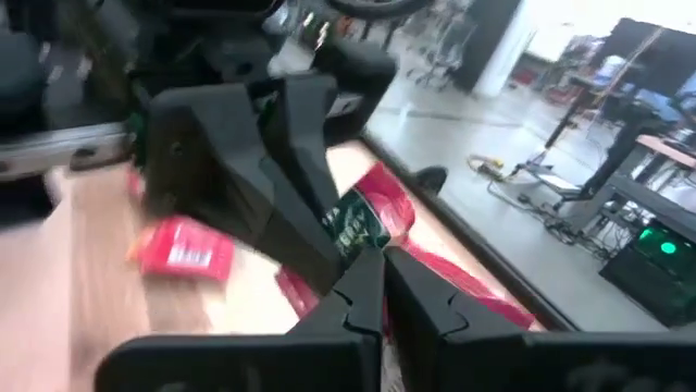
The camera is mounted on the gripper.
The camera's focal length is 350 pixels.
<question>How far away from the viewer does the spot at (621, 297) sit?</question>
<answer>2.21 m</answer>
<question>Of the spot at (665, 31) and the spot at (186, 131), which one is farther from the camera?</question>
<answer>the spot at (665, 31)</answer>
<question>How far does the spot at (207, 179) lie from the point of view of this shot?</question>
<answer>0.13 m</answer>
<question>Camera-to-spot at (624, 273) range?</question>
<answer>2.24 m</answer>
